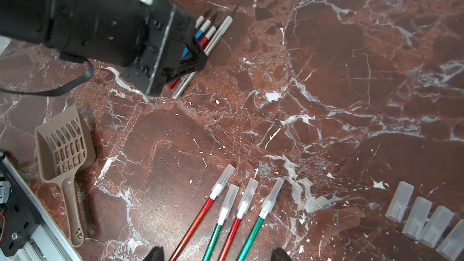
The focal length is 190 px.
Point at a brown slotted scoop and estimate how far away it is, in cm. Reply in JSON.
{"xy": [66, 153], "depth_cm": 31.6}
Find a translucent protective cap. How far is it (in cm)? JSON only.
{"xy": [253, 183], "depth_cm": 23.8}
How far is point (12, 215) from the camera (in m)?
0.306
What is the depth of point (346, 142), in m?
0.232
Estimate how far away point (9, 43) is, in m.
0.432
